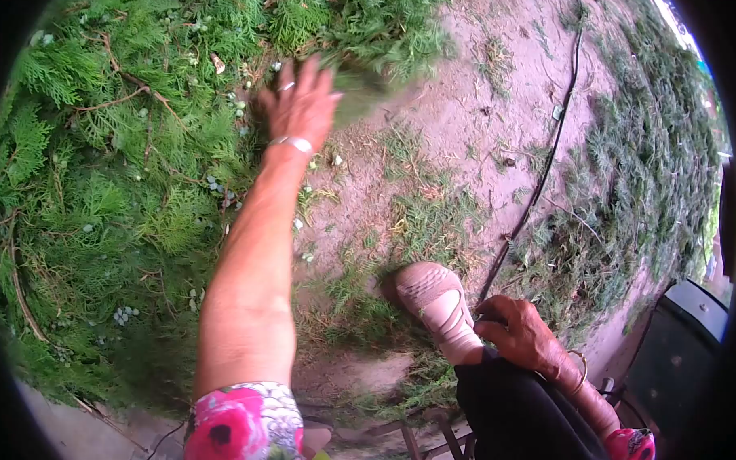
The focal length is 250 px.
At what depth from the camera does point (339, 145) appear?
1.171ft

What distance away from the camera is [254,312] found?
16.6 centimetres

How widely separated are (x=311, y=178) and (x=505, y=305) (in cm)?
32.3

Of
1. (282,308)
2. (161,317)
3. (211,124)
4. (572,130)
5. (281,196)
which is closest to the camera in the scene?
(282,308)

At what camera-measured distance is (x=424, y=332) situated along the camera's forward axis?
449 millimetres

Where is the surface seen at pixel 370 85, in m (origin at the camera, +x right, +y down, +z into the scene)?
(0.006, -0.216, 0.327)

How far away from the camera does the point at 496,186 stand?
37.9cm

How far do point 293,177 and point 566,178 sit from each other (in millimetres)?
500

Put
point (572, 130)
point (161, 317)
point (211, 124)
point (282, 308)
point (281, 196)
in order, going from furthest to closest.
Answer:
1. point (161, 317)
2. point (572, 130)
3. point (211, 124)
4. point (281, 196)
5. point (282, 308)

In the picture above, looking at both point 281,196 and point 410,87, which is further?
point 410,87

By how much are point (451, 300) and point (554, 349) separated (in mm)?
206

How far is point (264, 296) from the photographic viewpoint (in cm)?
18.4

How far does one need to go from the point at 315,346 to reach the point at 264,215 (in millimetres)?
348

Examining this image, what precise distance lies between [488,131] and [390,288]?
0.31 m

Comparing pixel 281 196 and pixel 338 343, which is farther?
pixel 338 343

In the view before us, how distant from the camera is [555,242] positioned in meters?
0.40

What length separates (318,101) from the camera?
0.30 m

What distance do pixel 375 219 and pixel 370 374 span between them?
14.01 inches

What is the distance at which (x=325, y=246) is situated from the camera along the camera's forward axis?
1.319 feet

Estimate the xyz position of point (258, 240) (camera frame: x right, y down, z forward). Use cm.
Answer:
(-9.3, 1.0, 19.7)

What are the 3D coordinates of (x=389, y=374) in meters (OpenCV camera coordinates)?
(0.051, 0.327, 0.495)

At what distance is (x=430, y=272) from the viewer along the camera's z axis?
1.257 ft

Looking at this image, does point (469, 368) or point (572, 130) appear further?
point (572, 130)
